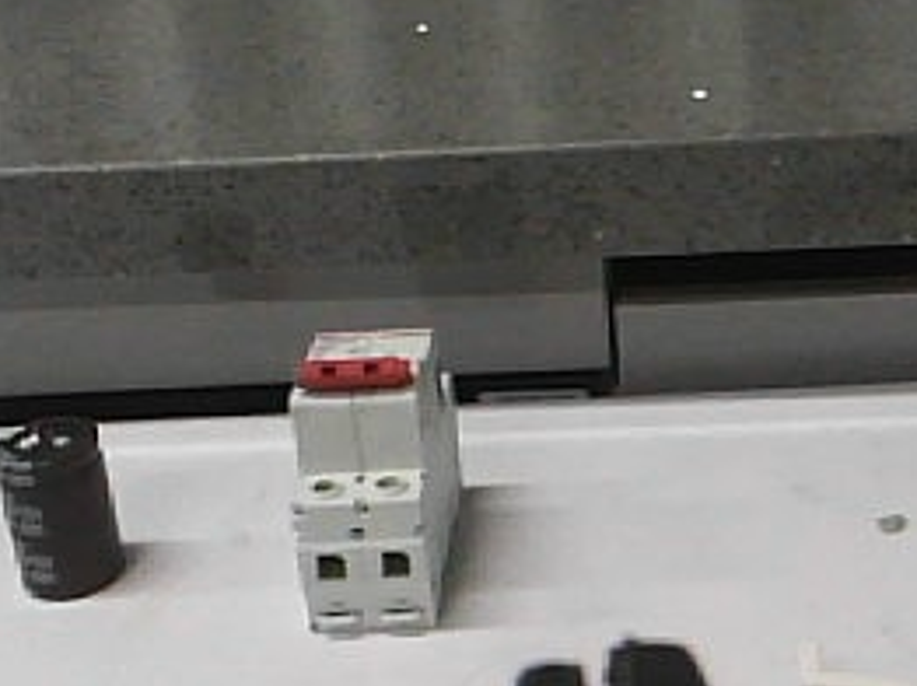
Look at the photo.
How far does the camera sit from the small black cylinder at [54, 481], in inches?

It's 19.2 inches away.

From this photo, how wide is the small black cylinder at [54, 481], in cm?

roughly 2.7 centimetres

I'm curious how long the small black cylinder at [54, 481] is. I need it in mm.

53 millimetres or so.

